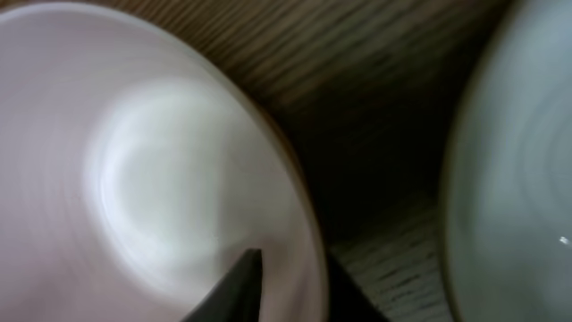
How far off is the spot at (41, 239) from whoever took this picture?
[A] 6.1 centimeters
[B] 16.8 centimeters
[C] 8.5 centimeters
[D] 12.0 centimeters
D
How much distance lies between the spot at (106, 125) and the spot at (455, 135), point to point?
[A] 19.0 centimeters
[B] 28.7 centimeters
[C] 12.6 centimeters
C
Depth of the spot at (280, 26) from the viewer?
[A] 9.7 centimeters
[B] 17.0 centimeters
A
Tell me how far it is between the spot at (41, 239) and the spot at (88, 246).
1.7 centimeters
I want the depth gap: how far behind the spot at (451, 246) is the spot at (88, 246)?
2.9 centimeters
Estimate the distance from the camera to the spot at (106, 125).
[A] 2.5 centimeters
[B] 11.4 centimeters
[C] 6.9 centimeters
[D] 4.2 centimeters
B
